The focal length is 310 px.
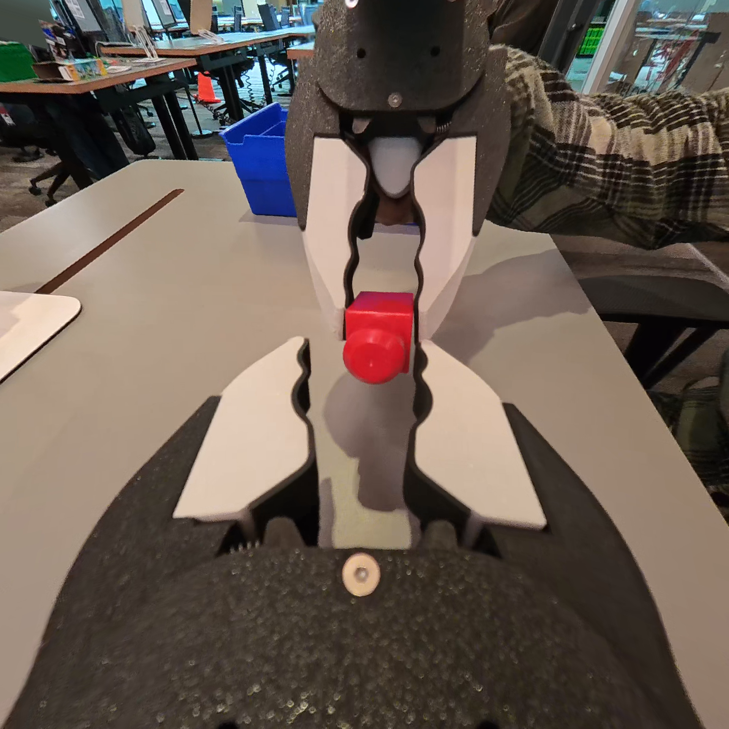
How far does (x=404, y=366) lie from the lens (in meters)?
0.141

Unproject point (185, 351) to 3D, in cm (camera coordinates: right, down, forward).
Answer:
(-16.1, -1.1, 27.6)

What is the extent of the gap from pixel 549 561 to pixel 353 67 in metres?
0.181

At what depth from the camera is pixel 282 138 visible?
1.215ft

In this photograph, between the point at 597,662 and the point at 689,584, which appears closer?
the point at 597,662

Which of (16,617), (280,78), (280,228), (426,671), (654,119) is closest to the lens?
(426,671)

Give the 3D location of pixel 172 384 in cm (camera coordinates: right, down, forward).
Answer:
(-15.8, 1.7, 25.2)

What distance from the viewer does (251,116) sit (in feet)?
1.457

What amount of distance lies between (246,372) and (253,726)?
3.21 inches

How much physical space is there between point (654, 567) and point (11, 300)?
0.578 meters

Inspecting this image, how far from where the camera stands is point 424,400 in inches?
3.78

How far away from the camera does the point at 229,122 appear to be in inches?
133.41

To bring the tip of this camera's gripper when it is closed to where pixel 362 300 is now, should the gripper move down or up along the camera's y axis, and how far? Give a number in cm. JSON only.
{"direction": "up", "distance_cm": 2.3}

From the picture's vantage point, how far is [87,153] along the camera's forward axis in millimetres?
2067

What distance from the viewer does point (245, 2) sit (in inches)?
181.08

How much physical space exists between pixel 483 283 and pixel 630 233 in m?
0.133

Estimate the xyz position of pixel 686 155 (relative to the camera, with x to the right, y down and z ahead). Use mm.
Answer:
(254, -165, 241)

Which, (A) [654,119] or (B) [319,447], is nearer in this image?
(B) [319,447]

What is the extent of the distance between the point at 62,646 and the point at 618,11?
4565 millimetres

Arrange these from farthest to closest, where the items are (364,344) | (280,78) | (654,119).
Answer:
(280,78) → (654,119) → (364,344)

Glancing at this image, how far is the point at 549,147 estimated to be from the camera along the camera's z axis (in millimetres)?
220

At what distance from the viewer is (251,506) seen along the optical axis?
0.063 m

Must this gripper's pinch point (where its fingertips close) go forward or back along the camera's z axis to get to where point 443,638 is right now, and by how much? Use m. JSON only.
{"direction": "back", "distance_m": 0.101}

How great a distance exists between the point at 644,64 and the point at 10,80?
463.0 cm

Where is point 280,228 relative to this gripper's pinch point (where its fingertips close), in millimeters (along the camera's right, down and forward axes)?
(-119, -184, 291)

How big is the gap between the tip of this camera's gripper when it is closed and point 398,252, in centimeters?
28.3

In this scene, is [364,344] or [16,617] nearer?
[364,344]
